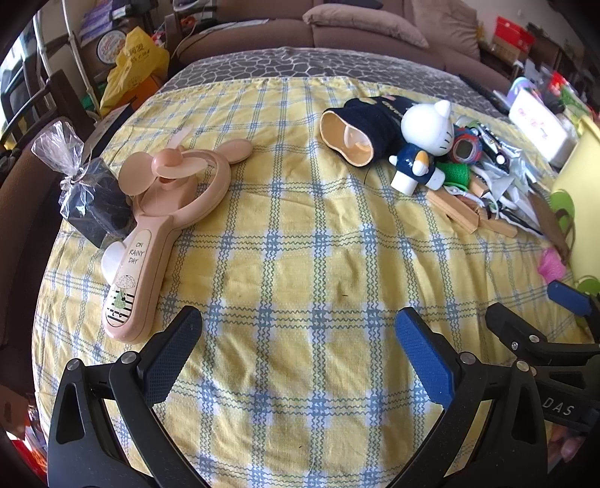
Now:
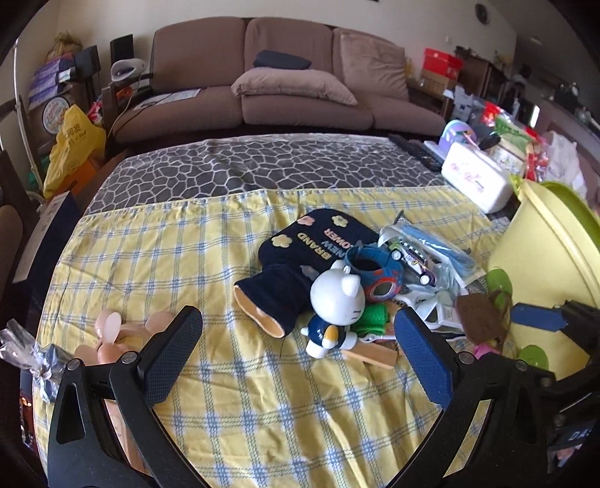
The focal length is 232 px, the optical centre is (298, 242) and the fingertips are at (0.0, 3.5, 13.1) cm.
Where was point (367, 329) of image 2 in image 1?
[451, 183]
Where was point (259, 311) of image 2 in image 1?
[349, 129]
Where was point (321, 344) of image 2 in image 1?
[411, 170]
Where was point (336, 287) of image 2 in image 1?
[430, 109]
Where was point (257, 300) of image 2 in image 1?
[350, 118]
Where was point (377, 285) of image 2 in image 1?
[460, 141]
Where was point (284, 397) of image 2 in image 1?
[368, 217]
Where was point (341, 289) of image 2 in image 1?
[435, 110]
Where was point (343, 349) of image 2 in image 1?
[430, 188]
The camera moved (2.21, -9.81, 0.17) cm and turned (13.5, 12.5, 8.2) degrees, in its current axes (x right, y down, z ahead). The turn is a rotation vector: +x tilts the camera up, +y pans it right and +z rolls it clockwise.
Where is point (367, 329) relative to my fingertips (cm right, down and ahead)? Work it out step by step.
Match in image 1: (451, 183)
Lens distortion: too large to triangulate
Estimated depth ≈ 18.4 cm
Right of the camera ≈ 6.0 cm
Down from the camera ≈ 7.6 cm
From the fingertips = (right, down, depth) − fingertips = (6.0, 7.6, 18.4) − (0.0, 3.5, 13.1) = (6.0, 4.1, 5.3) cm
Would the fingertips close on that exact spot? no
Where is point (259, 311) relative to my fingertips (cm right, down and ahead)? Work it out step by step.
Match in image 1: (349, 129)
Lens distortion: too large to triangulate
Estimated depth ≈ 16.7 cm
Right of the camera ≈ -2.9 cm
Down from the camera ≈ 5.1 cm
From the fingertips = (right, down, depth) − fingertips = (-2.9, 5.1, 16.7) − (0.0, 3.5, 13.1) = (-2.9, 1.6, 3.6) cm
Would the fingertips close on that exact spot? no
